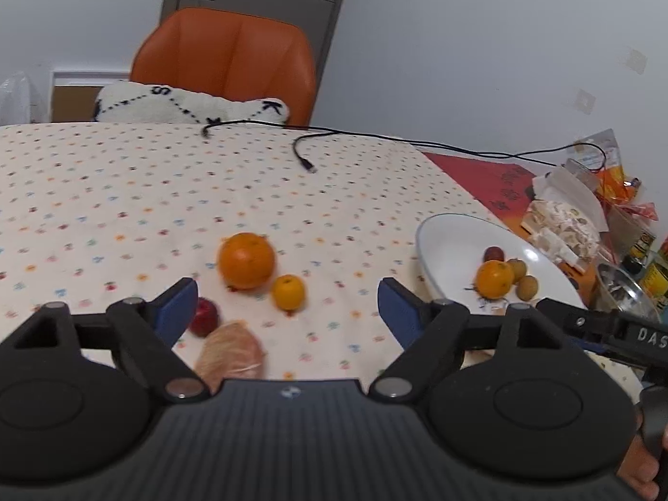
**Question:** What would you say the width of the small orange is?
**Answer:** Around 1.0 in

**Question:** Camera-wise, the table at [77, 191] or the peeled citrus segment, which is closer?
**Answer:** The peeled citrus segment

